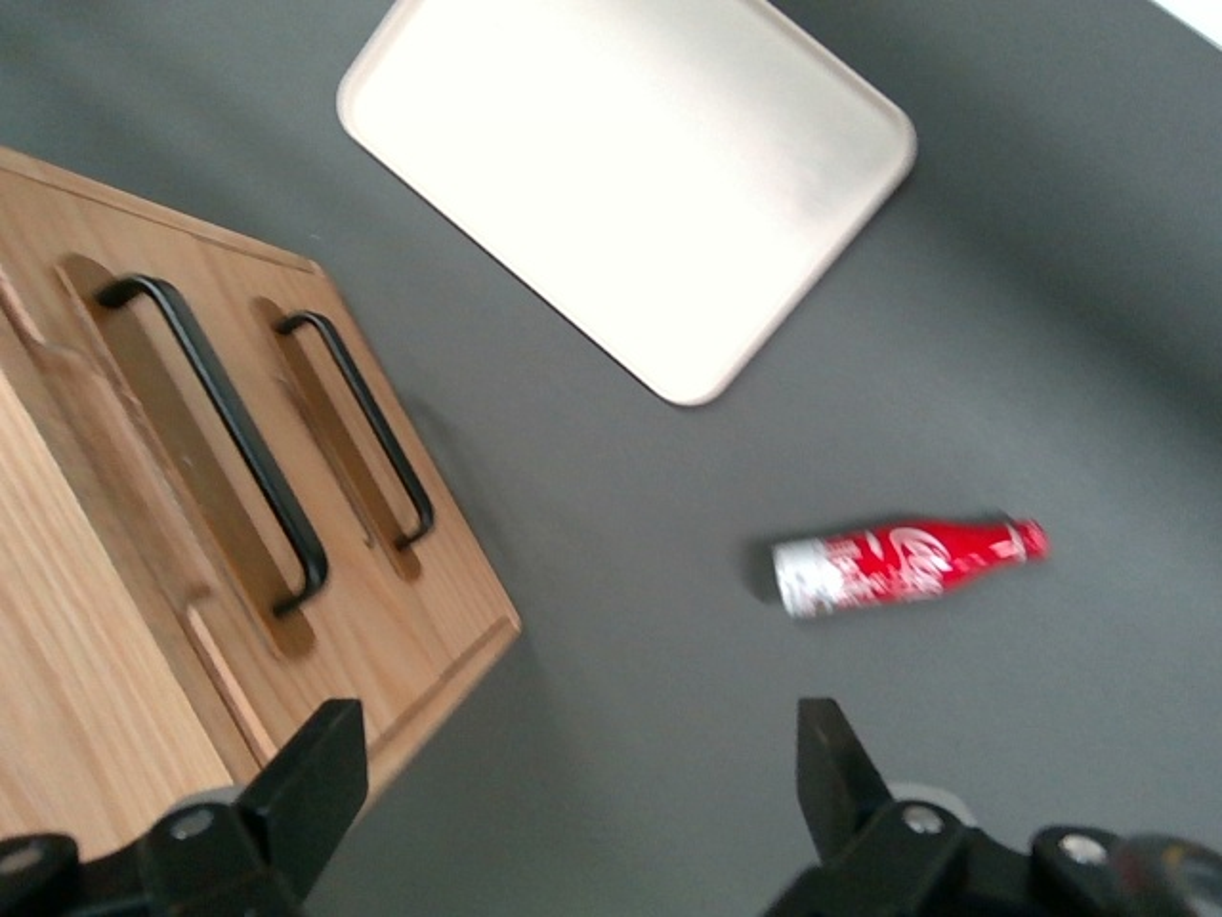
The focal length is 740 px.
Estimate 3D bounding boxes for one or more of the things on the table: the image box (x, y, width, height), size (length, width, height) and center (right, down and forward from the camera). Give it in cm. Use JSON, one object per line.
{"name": "red soda bottle", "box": [773, 520, 275, 97], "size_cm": [19.0, 5.2, 3.9], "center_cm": [21.7, 7.3, 53.4]}

